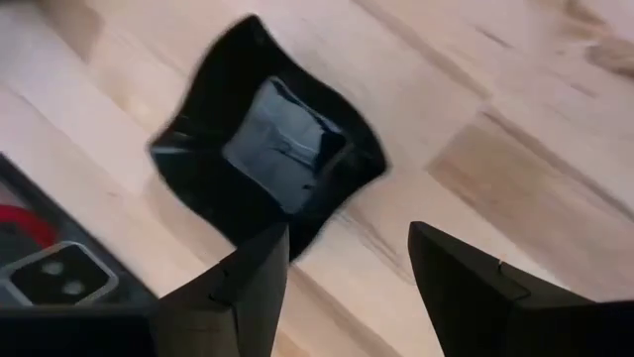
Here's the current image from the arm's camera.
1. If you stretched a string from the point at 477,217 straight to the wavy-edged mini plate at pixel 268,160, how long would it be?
I get 10.8 cm.
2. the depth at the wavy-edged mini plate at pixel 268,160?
17.1 cm from the camera.
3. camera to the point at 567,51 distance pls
I'd say 12.7 cm.
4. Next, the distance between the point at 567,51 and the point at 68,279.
It comes to 28.9 cm.
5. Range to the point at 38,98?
The depth is 21.3 cm.
